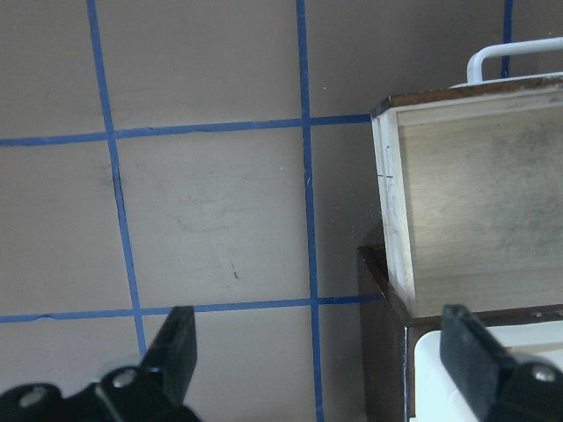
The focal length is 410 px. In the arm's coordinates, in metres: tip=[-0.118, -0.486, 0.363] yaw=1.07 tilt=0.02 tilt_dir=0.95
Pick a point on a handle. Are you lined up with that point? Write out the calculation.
Handle: at (538, 46)
Going straight down, the gripper lands at: (298, 180)
Error right in the picture ≈ 0.205 m
Error up in the picture ≈ 0.132 m
Picture right, in the arm's axes = (cos(yaw), sin(yaw)) = (cos(1.07), sin(1.07)) = (0.480, 0.877)
Picture up, in the arm's axes = (-sin(yaw), cos(yaw)) = (-0.877, 0.480)
Move = error right × picture right + error up × picture up = 0.205 × (0.480, 0.877) + 0.132 × (-0.877, 0.480) = (-0.017, 0.243) m
New position = tip + move = (-0.118, -0.486) + (-0.017, 0.243) = (-0.135, -0.243) m
Distance to move = √((-0.017)² + 0.243²) = 0.244 m
Lined up (within 0.02 m)? 0.244 ≥ 0.02, so no
